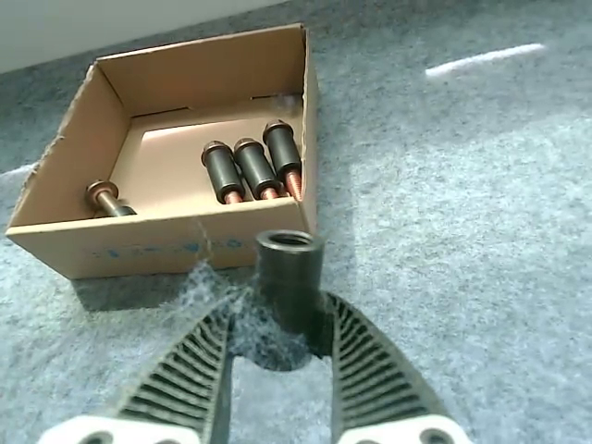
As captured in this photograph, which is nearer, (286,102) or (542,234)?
(542,234)

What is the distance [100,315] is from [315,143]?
0.164 m

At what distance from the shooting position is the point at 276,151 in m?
0.259

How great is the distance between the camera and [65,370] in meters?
0.217

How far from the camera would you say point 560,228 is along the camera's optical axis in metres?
0.213

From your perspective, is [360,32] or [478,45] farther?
[360,32]

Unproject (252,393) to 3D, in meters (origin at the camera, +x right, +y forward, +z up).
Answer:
(-0.025, 0.192, -0.078)

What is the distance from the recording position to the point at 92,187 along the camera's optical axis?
0.266 m

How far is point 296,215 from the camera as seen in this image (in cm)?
19.5

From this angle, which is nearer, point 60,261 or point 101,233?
point 101,233

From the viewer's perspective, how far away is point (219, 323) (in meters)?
0.108

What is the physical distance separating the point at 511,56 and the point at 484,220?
0.148m

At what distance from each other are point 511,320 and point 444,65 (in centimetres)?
19.7

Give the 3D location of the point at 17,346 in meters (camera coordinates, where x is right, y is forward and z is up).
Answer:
(-0.161, 0.231, -0.069)

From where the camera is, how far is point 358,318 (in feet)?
0.360

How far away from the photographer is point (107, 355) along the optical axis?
0.217 metres

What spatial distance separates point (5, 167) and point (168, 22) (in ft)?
0.662
